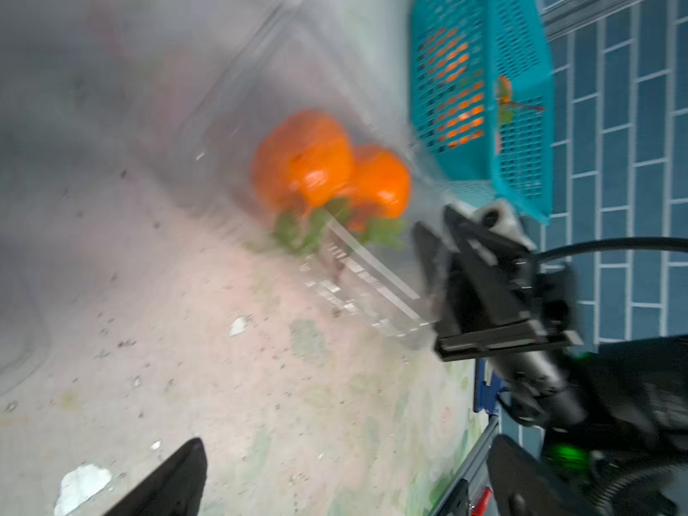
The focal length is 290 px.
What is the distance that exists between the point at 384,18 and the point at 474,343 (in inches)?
14.25

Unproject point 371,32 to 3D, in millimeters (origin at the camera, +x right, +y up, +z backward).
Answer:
(31, 235, -336)

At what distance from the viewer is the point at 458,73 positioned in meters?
0.336

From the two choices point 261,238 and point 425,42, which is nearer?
point 261,238

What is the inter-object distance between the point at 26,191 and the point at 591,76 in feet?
2.530

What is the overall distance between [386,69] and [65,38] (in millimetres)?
300

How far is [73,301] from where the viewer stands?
0.143 meters

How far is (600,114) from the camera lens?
52.8 cm

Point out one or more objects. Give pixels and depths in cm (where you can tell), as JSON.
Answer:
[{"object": "oranges", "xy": [306, 155], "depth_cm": 16.8}, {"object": "container", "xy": [369, 277]}]

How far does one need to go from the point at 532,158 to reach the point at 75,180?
64.5 cm

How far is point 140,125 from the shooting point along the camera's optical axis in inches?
6.64

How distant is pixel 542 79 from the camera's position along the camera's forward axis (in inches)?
21.77

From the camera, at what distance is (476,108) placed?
31.6cm

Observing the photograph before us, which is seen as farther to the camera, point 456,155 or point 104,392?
point 456,155

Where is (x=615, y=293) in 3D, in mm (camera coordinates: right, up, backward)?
(493, -62, -512)

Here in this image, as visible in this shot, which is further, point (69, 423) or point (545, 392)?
point (545, 392)

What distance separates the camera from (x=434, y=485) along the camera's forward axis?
0.420 metres

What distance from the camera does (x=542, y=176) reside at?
0.543 m
